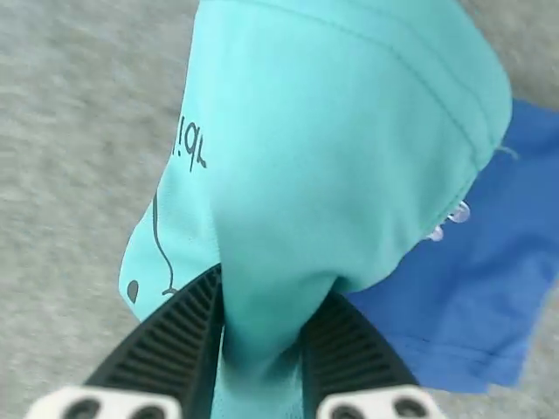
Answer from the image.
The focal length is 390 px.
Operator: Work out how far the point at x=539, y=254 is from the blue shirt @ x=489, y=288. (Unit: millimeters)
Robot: About 31 millimeters apart.
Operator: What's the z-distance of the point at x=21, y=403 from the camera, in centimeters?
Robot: Depth: 26.4 centimeters.
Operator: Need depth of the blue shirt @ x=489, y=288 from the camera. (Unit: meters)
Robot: Approximately 0.219 meters.
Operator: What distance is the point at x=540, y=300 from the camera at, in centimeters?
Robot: Approximately 21.5 centimeters.
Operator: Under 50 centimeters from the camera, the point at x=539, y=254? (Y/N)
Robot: Y
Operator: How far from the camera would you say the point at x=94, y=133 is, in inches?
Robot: Around 9.5 inches.
